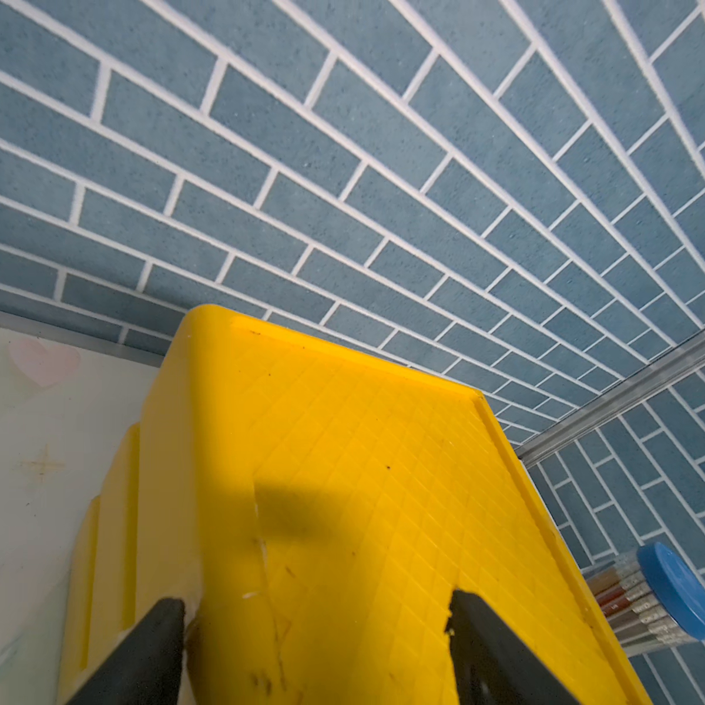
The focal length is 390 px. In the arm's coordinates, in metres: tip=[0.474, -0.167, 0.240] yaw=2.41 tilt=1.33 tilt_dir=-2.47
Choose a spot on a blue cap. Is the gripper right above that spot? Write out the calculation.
Blue cap: at (682, 596)
Where the gripper would land: (298, 610)
Gap right in the image ≈ 0.359 m
Gap up in the image ≈ 0.079 m
Image right, in the arm's axes = (cos(yaw), sin(yaw)) = (cos(2.41), sin(2.41)) = (-0.744, 0.668)
Image up, in the arm's axes = (-sin(yaw), cos(yaw)) = (-0.668, -0.744)
Move = gap right × image right + gap up × image up = 0.359 × (-0.744, 0.668) + 0.079 × (-0.668, -0.744) = (-0.320, 0.181) m
Goal = tip + move = (0.474, -0.167) + (-0.320, 0.181) = (0.154, 0.014) m
Distance to move = √((-0.320)² + 0.181²) = 0.368 m
Lined up (within 0.02 m)? 0.368 ≥ 0.02, so no
